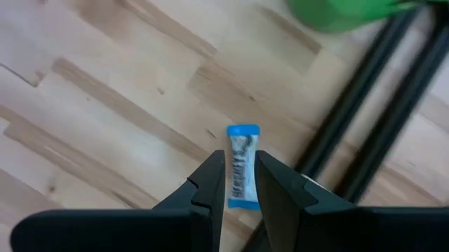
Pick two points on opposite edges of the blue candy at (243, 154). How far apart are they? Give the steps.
True size ≈ 9.0 cm
Endpoints: (243, 124), (243, 208)
Apparent size = 208 - 124 = 84 px
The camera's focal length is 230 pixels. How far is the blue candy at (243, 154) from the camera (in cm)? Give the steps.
Distance from the camera = focal length × true size / apparent size = 230 × 9.0 / 84 = 24.6 cm
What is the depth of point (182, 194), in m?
0.065
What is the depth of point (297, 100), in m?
0.260
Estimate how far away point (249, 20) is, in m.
0.257
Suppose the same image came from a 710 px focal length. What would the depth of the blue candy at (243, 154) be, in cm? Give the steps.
Distance from the camera = focal length × true size / apparent size = 710 × 9.0 / 84 = 76.1 cm
